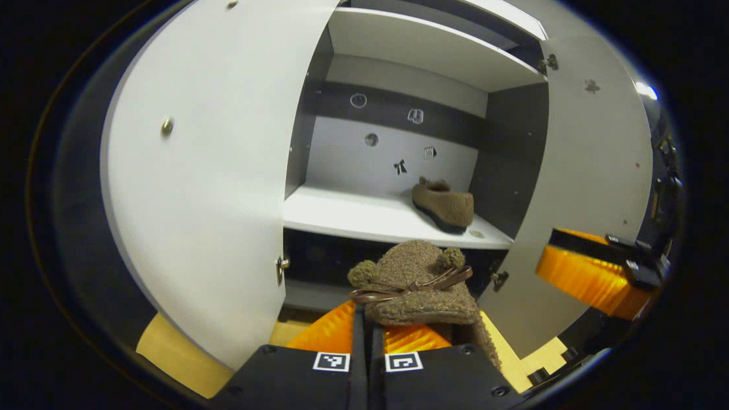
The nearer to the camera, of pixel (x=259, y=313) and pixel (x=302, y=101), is pixel (x=259, y=313).
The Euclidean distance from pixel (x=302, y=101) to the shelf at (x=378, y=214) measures 0.30 m.
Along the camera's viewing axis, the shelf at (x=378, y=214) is 0.43 m out.
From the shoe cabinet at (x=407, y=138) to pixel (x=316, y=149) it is 0.26 m.
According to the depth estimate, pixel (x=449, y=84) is 0.48 m from the camera.
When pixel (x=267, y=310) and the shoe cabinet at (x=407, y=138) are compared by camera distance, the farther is the shoe cabinet at (x=407, y=138).
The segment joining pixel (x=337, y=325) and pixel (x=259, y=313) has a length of 0.22 m.
